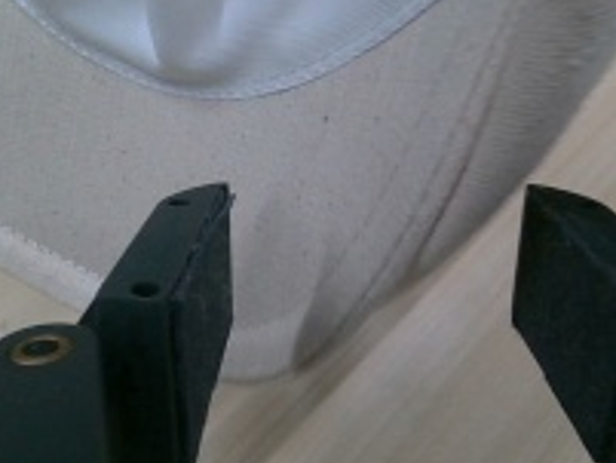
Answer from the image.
### Need depth of the point at 491,424 from the camera. Give it in m. Digits only.
0.221

### If I drew a straight line from the point at 90,433 to the point at 491,424, how long would it be? Give it in m. Digits only.
0.186

### checking depth order, the point at 255,400 or the point at 574,237 nearer the camera?
point at 574,237

### Is the point at 381,406 nearer than 0.55 m to the camera or not?
yes

### What's the distance from my viewpoint to the point at 577,222? Give it in m. Digits only.
0.095

### how far apart the point at 381,406 and the point at 577,222
Give it in m. Digits only.
0.150

### How far is the point at 142,320 from me, looking through this camera? Give it in m. Digits only.
0.076

### I'd like the distance from the camera to the point at 90,433. Give it in m. Digits only.
0.060

